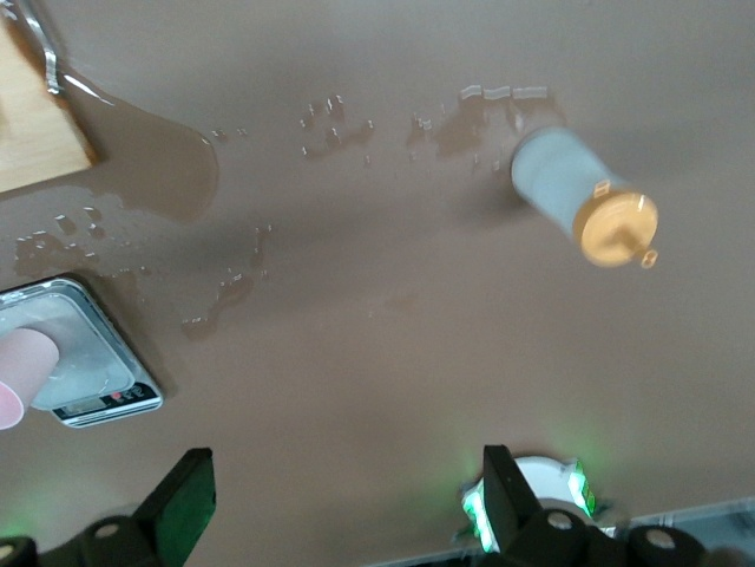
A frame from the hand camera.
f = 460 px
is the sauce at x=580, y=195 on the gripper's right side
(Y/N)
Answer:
Y
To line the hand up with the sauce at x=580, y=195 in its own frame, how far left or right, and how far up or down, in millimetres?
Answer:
160 mm to the right / 105 mm up
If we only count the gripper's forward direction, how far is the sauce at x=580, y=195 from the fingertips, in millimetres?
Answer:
181 mm
